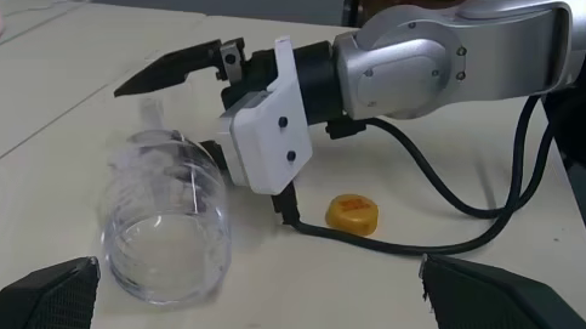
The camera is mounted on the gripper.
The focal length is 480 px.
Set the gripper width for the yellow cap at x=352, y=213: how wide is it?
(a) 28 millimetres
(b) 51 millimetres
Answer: a
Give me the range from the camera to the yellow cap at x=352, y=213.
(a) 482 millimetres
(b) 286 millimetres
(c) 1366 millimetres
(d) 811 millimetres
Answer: b
